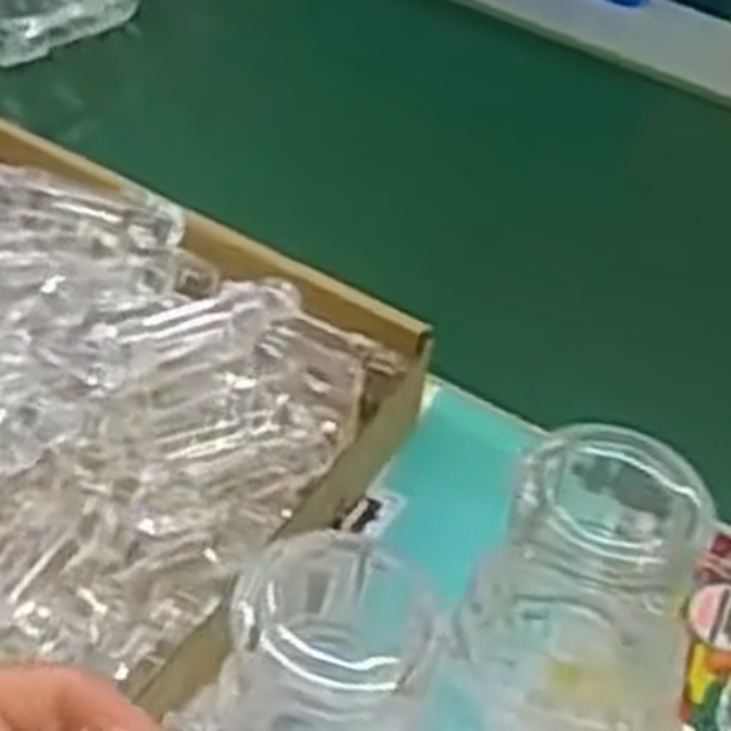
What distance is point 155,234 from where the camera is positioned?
0.613 metres

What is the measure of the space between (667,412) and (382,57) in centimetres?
33.2

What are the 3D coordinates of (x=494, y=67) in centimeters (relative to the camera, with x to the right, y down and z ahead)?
(9.3, -21.5, 100.2)

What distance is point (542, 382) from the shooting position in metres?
1.069

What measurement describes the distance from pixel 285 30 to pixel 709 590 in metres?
0.560

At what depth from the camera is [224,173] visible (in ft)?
3.375

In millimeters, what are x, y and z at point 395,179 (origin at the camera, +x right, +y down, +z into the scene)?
(23, -140, 1045)

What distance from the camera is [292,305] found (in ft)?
1.907

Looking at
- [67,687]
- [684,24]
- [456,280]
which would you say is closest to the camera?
[67,687]

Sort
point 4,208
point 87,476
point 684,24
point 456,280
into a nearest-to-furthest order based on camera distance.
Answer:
point 87,476 → point 4,208 → point 684,24 → point 456,280

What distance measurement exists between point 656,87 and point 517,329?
207 mm

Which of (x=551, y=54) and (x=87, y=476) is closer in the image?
(x=87, y=476)

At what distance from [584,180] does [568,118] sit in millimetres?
47

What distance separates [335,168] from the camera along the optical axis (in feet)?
3.415

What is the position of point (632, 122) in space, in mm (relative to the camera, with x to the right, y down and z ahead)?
(189, -173, 990)

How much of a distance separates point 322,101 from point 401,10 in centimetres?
8.8

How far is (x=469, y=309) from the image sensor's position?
106.6 cm

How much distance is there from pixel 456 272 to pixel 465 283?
0.011 metres

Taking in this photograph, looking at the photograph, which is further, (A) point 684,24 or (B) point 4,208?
(A) point 684,24

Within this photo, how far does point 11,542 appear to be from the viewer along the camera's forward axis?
1.717ft

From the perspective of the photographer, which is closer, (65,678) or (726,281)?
(65,678)

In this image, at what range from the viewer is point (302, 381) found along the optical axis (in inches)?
22.89

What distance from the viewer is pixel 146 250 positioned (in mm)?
602
